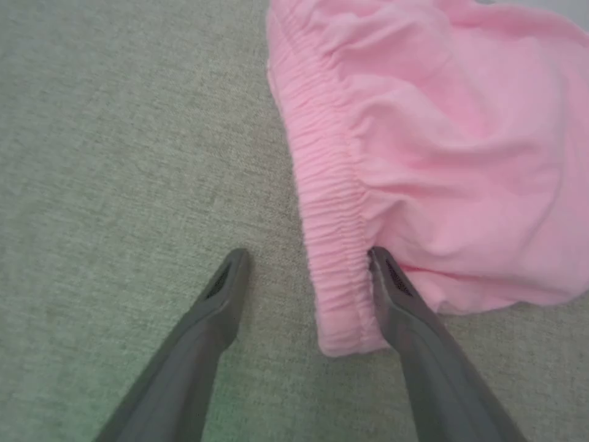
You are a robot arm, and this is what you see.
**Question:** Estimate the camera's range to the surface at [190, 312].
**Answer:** Approx. 7.7 centimeters.

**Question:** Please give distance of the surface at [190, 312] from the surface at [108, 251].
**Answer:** Approx. 4.2 centimeters.

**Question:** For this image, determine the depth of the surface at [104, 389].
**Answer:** Approx. 8.9 centimeters.

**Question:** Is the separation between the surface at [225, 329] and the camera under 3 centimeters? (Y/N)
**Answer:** N.

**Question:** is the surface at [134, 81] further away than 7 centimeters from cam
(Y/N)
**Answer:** Y.

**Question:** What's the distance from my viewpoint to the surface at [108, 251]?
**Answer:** Approx. 9.9 centimeters.

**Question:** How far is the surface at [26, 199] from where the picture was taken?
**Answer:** Approx. 10.2 centimeters.

